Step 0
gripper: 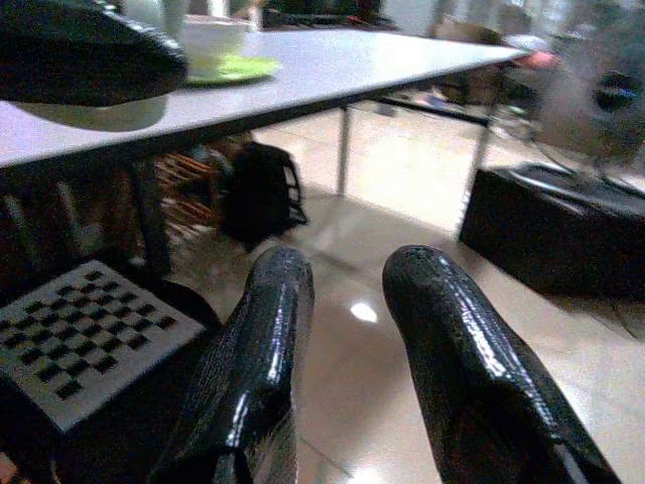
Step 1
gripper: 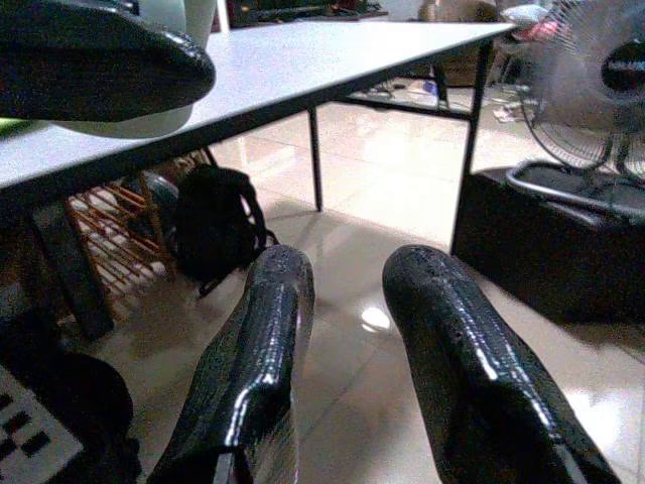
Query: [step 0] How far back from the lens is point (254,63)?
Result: The picture puts point (254,63) at a depth of 56.7 centimetres.
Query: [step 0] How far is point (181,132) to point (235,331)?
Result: A string stretched from point (181,132) to point (235,331) would measure 33.4 centimetres.
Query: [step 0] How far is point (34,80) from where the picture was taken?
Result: From the lens, point (34,80) is about 10.6 centimetres away.
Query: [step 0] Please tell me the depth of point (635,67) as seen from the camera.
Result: In camera coordinates, point (635,67) has a depth of 105.3 centimetres.
